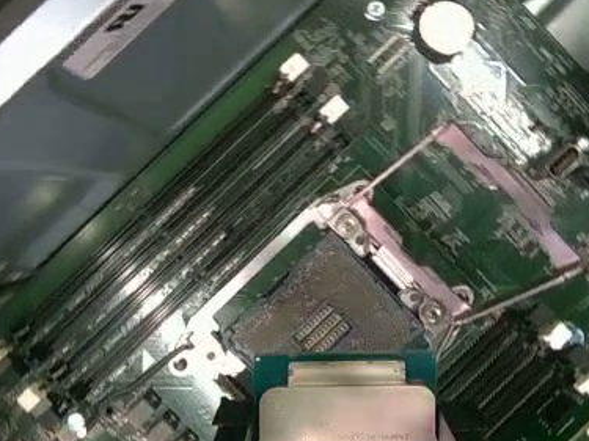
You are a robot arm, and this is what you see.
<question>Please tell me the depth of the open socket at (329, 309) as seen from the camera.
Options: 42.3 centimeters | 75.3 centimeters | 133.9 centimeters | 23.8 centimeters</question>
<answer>23.8 centimeters</answer>
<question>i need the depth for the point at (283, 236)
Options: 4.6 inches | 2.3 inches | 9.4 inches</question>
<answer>9.4 inches</answer>
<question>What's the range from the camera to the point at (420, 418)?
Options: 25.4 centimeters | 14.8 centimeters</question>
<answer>14.8 centimeters</answer>
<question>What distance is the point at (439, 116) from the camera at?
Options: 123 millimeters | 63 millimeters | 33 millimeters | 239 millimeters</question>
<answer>239 millimeters</answer>
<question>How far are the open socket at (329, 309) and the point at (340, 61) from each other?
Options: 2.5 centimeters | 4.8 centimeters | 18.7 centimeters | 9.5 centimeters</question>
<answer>9.5 centimeters</answer>
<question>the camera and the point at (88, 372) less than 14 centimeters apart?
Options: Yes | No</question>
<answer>No</answer>
